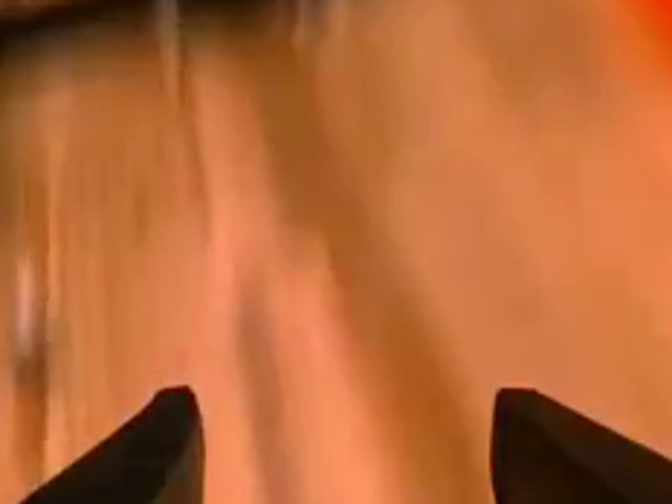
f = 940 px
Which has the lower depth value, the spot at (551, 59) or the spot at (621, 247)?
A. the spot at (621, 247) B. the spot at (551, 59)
A.

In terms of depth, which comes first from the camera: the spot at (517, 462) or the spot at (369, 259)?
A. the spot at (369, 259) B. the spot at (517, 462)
B.

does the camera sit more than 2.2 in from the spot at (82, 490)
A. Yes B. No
A.

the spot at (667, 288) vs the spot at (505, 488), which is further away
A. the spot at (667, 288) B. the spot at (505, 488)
A.

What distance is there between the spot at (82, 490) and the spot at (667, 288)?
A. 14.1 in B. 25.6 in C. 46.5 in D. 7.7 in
A.

